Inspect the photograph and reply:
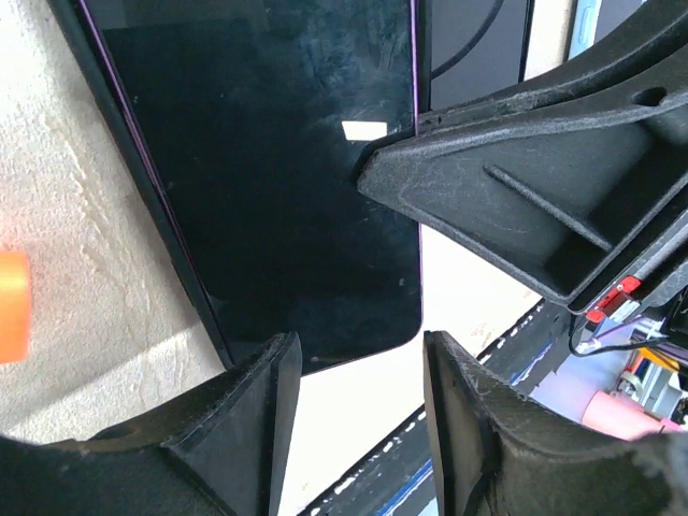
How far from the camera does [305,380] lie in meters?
0.206

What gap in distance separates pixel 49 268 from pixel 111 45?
56 millimetres

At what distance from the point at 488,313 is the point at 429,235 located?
0.385 feet

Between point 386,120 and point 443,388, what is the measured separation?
72mm

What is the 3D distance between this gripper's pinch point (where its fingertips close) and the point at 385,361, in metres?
0.105

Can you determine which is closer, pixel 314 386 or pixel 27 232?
pixel 27 232

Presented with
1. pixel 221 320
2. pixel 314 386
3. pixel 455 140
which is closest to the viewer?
pixel 455 140

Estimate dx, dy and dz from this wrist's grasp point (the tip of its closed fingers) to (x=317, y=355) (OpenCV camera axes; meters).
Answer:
(-0.016, 0.009, 0.021)

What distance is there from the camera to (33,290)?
0.120 meters

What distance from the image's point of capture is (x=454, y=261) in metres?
0.256

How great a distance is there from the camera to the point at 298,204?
13.4cm

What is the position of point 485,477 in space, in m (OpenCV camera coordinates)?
(0.021, 0.032, 0.065)

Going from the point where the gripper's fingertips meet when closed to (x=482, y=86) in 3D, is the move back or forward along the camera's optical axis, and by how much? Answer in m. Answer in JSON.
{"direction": "forward", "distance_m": 0.044}

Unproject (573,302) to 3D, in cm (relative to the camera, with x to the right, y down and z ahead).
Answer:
(7.5, 1.5, 14.4)

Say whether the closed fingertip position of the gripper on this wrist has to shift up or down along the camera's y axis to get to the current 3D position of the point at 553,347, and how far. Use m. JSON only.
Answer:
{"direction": "down", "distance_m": 0.063}

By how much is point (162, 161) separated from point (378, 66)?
2.34 inches

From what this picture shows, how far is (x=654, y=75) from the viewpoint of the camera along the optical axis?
120 mm

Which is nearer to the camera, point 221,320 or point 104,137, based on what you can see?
point 104,137

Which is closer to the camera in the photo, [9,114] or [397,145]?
[9,114]

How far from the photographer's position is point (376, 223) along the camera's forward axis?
14.4 cm

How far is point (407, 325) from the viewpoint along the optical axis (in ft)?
0.565

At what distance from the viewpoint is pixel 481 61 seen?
185 millimetres

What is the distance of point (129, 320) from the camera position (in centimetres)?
14.0

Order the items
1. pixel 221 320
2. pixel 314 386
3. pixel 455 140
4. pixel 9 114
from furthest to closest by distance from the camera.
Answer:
pixel 314 386, pixel 221 320, pixel 455 140, pixel 9 114

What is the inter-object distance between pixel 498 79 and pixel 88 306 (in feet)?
0.583

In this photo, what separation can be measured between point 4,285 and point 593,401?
0.823 m

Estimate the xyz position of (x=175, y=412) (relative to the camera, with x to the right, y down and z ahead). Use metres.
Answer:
(-0.030, 0.027, 0.084)
